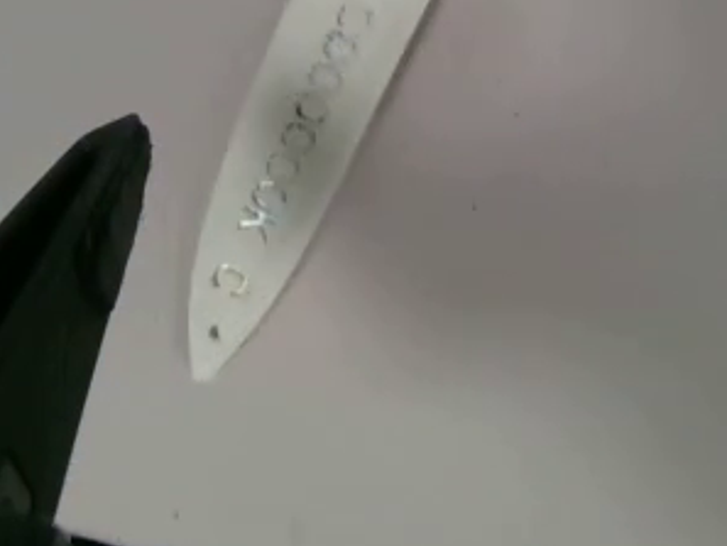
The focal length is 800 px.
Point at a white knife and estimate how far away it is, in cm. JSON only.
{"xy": [358, 3], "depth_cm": 17.3}
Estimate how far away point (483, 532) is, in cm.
19.4
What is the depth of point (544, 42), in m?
0.176
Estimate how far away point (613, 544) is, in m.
0.195
